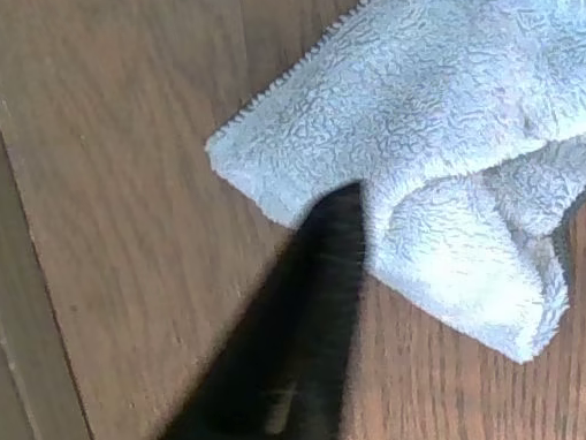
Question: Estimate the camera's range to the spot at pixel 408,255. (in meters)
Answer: 0.241 meters

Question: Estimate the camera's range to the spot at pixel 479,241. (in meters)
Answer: 0.242 meters

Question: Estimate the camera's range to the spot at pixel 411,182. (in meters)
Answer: 0.225 meters

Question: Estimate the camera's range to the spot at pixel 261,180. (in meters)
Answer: 0.261 meters

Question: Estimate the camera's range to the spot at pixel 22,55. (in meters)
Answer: 0.335 meters

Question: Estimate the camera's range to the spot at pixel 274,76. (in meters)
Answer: 0.304 meters

